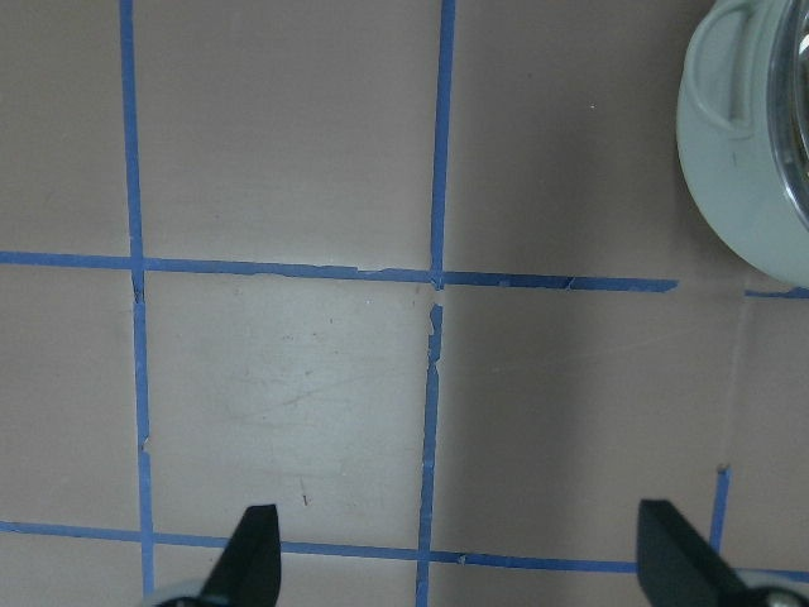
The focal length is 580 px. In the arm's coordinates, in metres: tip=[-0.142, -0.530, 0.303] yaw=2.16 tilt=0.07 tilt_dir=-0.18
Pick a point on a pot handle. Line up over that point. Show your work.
Pot handle: pixel (737, 125)
Going straight down, the gripper lands at: (443, 317)
Offset right in the picture ≈ 0.169 m
Offset up in the picture ≈ 0.130 m
Picture right, in the arm's axes = (cos(yaw), sin(yaw)) = (cos(2.16), sin(2.16)) = (-0.556, 0.831)
Picture up, in the arm's axes = (-sin(yaw), cos(yaw)) = (-0.831, -0.556)
Move = offset right * picture right + offset up * picture up = 0.169 * (-0.556, 0.831) + 0.130 * (-0.831, -0.556) = (-0.202, 0.068) m
Target = tip + move = (-0.142, -0.530) + (-0.202, 0.068) = (-0.344, -0.462) m
Distance to move = sqrt((-0.202)^2 + 0.068^2) = 0.213 m
Lined up already (within 0.02 m)? 0.213 >= 0.02, so no
